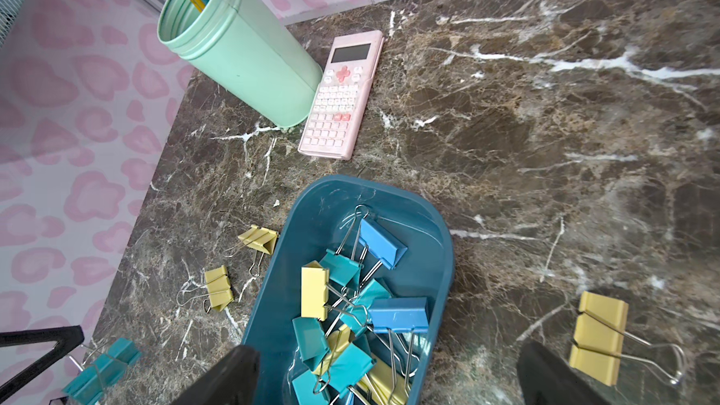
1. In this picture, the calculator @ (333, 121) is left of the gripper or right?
left
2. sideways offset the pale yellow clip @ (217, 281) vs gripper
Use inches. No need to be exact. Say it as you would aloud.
nine inches left
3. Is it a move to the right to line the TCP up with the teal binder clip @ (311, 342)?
nope
